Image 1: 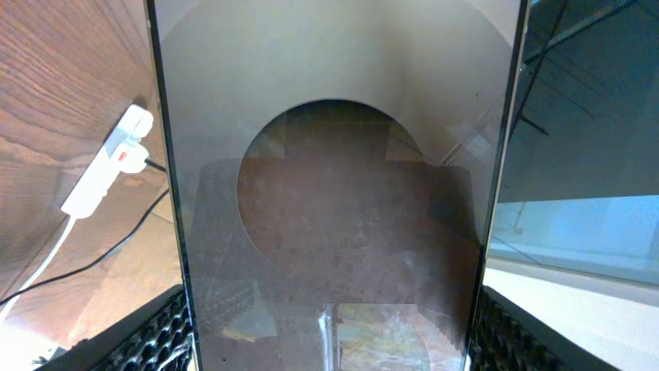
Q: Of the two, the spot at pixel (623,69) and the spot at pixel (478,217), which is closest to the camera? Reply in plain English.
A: Of the spot at pixel (623,69) and the spot at pixel (478,217), the shallower in depth is the spot at pixel (478,217).
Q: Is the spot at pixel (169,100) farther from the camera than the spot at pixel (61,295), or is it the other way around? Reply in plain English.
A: Between the spot at pixel (169,100) and the spot at pixel (61,295), the object deeper in the scene is the spot at pixel (61,295).
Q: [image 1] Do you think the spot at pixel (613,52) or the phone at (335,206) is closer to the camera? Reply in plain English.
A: The spot at pixel (613,52) and the phone at (335,206) differ in depth, and the closer of them is the phone at (335,206).
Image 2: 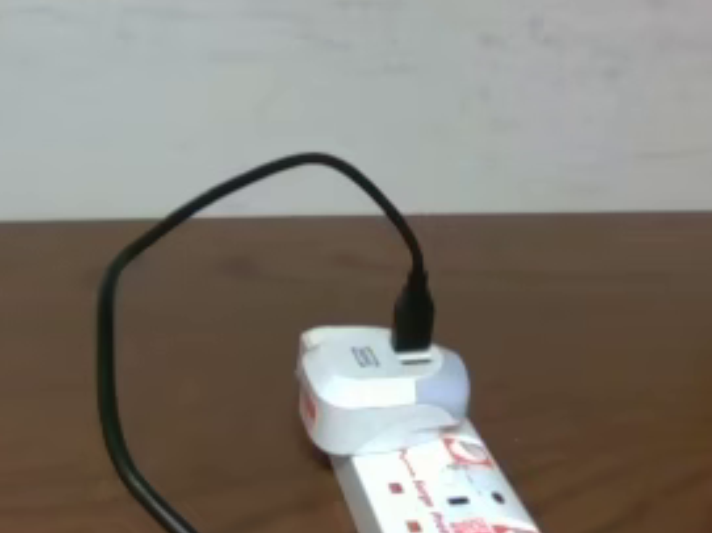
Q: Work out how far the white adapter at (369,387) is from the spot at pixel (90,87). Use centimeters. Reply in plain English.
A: The distance from the white adapter at (369,387) to the spot at pixel (90,87) is 32.6 cm.
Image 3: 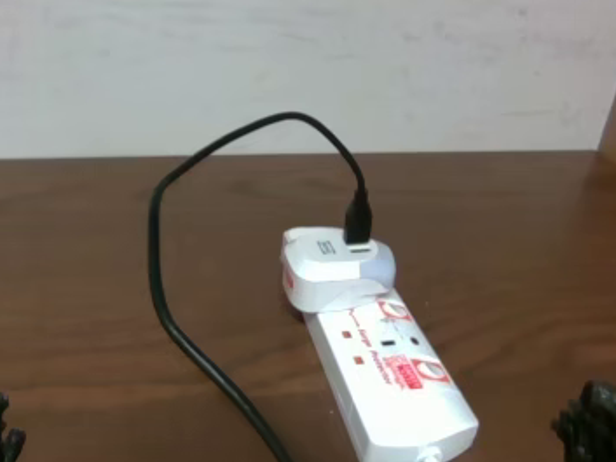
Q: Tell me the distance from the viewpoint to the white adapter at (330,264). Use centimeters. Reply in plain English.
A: From the viewpoint of this photo, the white adapter at (330,264) is 34.9 cm away.
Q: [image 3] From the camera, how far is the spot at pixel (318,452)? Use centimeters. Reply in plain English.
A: From the lens, the spot at pixel (318,452) is about 29.1 cm away.
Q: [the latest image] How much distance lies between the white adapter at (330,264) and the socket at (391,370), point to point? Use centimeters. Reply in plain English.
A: The real-world distance between the white adapter at (330,264) and the socket at (391,370) is approximately 7.4 cm.
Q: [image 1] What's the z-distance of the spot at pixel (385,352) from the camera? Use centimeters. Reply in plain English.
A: From where the picture was taken, the spot at pixel (385,352) is about 9.5 cm away.
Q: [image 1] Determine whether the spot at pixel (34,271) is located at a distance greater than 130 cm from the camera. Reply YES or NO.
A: NO
